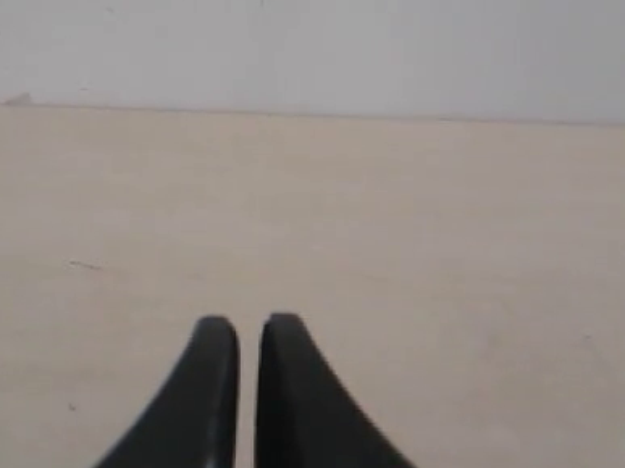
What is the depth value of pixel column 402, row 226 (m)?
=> 0.546
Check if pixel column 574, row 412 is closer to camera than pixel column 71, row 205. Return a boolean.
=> True
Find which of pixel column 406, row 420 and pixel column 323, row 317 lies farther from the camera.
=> pixel column 323, row 317
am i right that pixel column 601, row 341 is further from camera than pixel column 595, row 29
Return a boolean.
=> False
